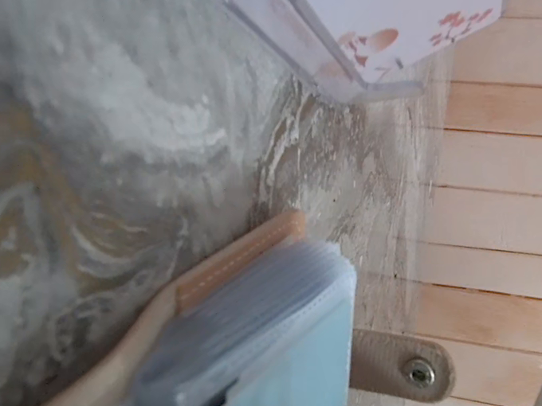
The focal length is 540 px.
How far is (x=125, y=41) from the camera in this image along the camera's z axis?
8.7 centimetres

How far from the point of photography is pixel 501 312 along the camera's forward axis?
65.5cm

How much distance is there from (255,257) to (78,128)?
0.059 metres

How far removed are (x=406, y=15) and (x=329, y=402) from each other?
0.311 ft

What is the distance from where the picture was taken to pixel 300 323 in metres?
0.107

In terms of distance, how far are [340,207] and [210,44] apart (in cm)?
11.4

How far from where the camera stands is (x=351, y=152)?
0.726 feet

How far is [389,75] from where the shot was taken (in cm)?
17.9

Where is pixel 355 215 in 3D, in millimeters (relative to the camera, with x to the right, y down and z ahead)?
(39, 7, 241)

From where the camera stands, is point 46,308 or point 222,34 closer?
point 46,308

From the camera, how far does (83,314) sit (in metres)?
0.081

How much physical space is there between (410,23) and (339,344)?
0.083 metres

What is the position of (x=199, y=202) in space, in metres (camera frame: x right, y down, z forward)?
(-0.014, 0.001, 0.111)

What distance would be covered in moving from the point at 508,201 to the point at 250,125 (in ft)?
2.003

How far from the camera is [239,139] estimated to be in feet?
0.412

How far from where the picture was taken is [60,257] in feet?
0.252

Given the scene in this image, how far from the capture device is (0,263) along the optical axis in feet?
0.223

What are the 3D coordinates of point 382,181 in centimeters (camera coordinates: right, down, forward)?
(6.2, -0.9, 29.5)

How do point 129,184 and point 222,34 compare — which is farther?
point 222,34

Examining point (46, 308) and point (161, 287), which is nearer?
point (46, 308)

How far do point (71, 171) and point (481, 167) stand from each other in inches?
26.14
